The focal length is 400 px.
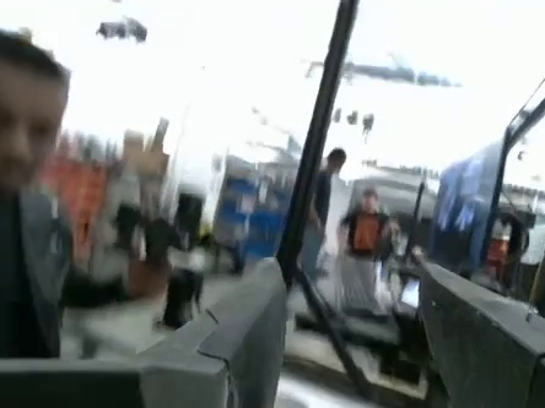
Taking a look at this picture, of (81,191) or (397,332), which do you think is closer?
(397,332)

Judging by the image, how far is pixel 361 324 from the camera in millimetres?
1117

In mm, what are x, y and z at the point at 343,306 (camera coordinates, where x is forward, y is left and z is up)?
(1216, -221, -320)

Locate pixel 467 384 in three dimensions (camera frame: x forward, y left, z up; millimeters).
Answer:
(74, -38, -36)

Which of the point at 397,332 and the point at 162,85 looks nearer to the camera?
the point at 397,332

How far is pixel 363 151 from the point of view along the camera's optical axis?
388.8cm

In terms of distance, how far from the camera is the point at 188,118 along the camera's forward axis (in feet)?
12.941

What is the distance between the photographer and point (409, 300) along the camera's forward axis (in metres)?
1.128

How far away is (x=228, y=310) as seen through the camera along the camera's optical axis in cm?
7.6

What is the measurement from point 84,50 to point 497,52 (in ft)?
11.261

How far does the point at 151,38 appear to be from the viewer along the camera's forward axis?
12.293 ft

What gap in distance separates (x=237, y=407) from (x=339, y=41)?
0.782 metres

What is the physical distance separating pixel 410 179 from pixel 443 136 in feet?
1.726

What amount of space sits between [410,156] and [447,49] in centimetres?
106.0

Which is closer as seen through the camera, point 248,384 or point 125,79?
point 248,384

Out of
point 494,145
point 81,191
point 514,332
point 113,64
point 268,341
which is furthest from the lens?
point 113,64

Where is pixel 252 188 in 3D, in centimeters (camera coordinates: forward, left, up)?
(422.1, 19.8, 16.6)

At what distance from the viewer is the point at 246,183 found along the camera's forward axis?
13.839 feet

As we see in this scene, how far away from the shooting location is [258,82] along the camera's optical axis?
159.20 inches

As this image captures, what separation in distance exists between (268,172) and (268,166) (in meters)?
0.064

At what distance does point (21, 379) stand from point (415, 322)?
1.123 meters

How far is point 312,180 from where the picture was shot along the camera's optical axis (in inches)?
32.70

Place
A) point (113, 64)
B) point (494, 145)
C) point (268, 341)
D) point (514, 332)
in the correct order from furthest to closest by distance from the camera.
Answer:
point (113, 64)
point (494, 145)
point (268, 341)
point (514, 332)
